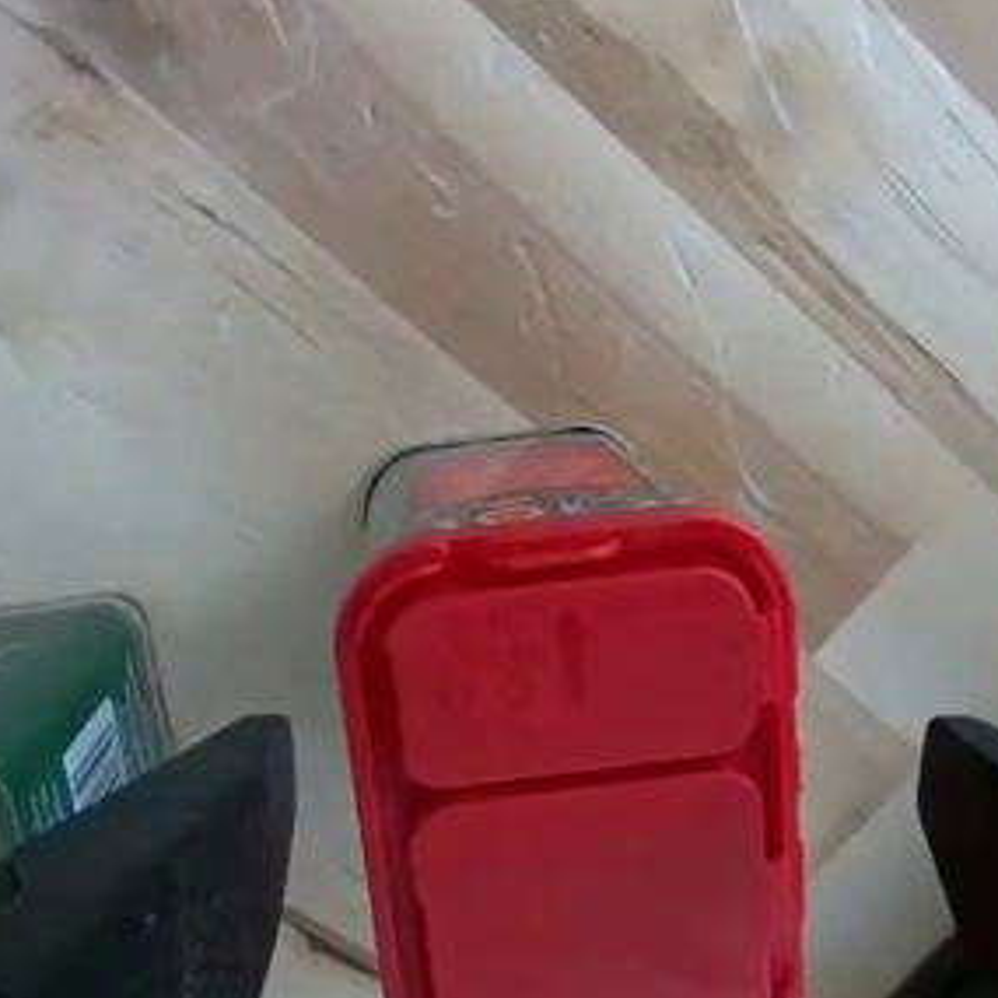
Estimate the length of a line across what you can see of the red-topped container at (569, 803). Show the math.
True span ~ 4.7 cm
Opposite edges: (353, 785), (797, 729)
Span in the image = sqrt((797 - 353)**2 + (785 - 729)**2) = 448 px
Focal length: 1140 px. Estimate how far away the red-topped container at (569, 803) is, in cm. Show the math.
Depth = focal length * true span / span in the image = 1140 * 4.7 / 448 = 12.0 cm
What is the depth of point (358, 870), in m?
0.207
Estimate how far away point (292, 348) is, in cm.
18.4
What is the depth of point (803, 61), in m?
0.181
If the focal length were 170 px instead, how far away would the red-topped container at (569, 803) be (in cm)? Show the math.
Depth = focal length * true span / span in the image = 170 * 4.7 / 448 = 1.8 cm
